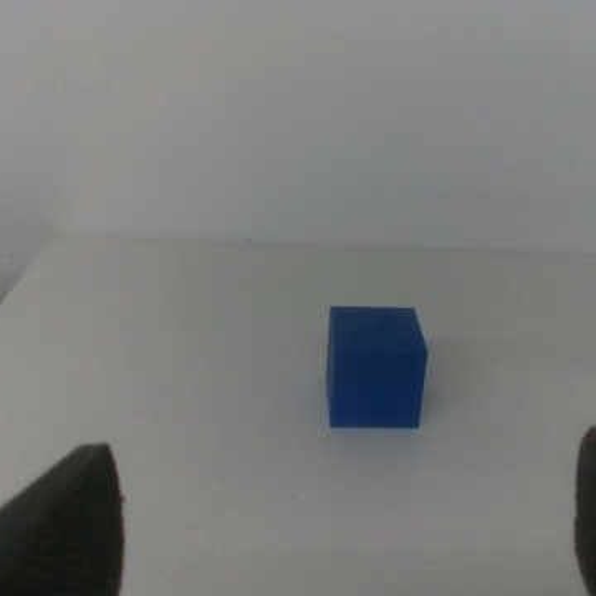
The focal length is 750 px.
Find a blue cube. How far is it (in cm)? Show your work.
Position in the image: (376, 346)
Endpoints: (375, 425), (377, 308)
Apparent size = sqrt((377 - 375)^2 + (425 - 308)^2) = 117 px
Physical size ≈ 6.6 cm
Depth = focal length * physical size / apparent size = 750 * 6.6 / 117 = 42.3 cm
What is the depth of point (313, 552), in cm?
33.2
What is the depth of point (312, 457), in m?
0.39
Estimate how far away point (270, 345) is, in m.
0.49
